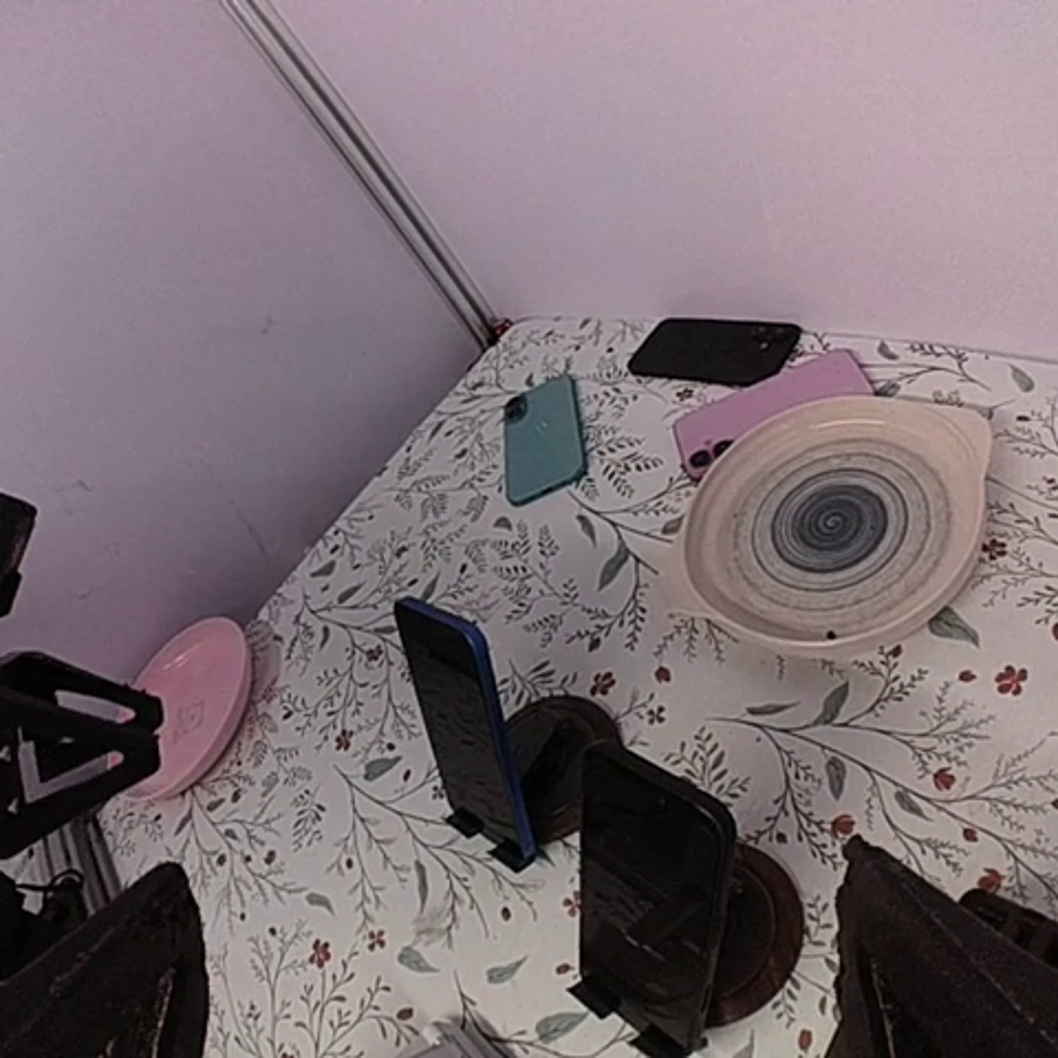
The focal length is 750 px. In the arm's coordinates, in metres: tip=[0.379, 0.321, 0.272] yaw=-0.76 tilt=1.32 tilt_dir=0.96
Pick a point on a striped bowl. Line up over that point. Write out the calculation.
Striped bowl: pixel (834, 525)
Where the gripper would land: (832, 1046)
Offset right in the image ≈ 0.074 m
Offset up in the image ≈ 0.272 m
Image right, in the arm's axes = (cos(yaw), sin(yaw)) = (cos(-0.76), sin(-0.76)) = (0.725, -0.689)
Image up, in the arm's axes = (-sin(yaw), cos(yaw)) = (0.689, 0.725)
Move = offset right · image right + offset up · image up = 0.074 · (0.725, -0.689) + 0.272 · (0.689, 0.725) = (0.241, 0.146) m
Goal = tip + move = (0.379, 0.321) + (0.241, 0.146) = (0.620, 0.467) m
Distance to move = √(0.241² + 0.146²) = 0.282 m
Lined up before the move (within 0.02 m)? 0.282 ≥ 0.02, so no
